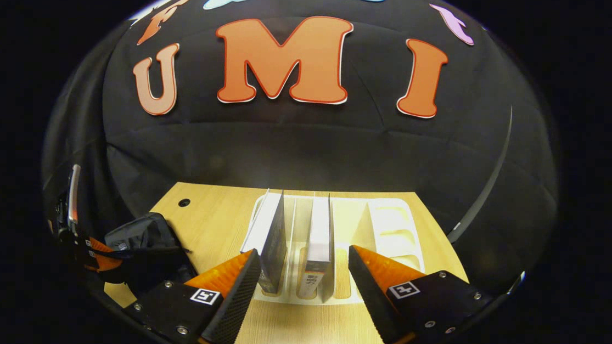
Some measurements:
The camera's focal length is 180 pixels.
the depth at the spot at <281, 53>?
[A] 13 in
[B] 7 in
[A]
Please tell me the depth of the bookshelf at <389, 226> as seen from the camera.
[A] 12 in
[B] 3 in
[C] 6 in
[D] 25 in
[A]
Along the optical axis, what's the offset from the spot at <179, 139> to the spot at <160, 171>?
[A] 4 in
[B] 3 in
[A]
Which is further into the scene, the spot at <291, 131> or the spot at <344, 219>?
[A] the spot at <344, 219>
[B] the spot at <291, 131>
[B]
At what distance from the camera does the spot at <427, 105> appear?
[A] 23 in
[B] 16 in
[B]
